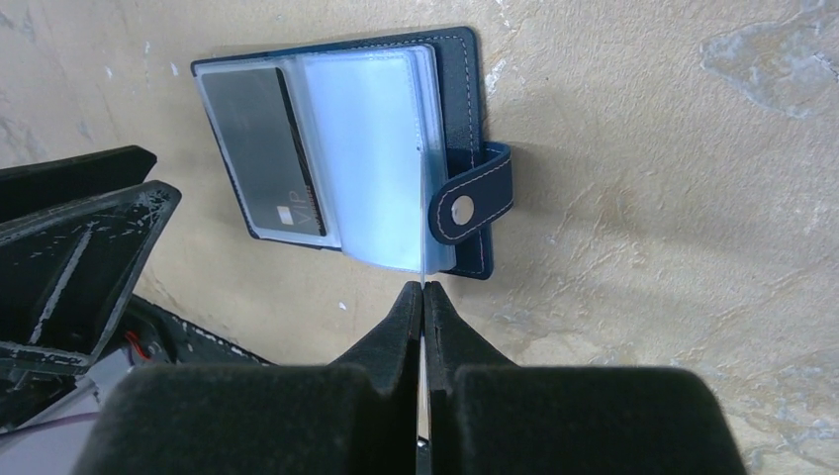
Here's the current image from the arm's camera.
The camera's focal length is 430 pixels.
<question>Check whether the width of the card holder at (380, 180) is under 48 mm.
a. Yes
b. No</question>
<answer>b.</answer>
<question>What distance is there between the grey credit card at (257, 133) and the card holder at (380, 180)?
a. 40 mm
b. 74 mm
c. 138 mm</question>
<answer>b.</answer>
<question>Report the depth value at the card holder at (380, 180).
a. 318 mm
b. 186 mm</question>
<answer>b.</answer>
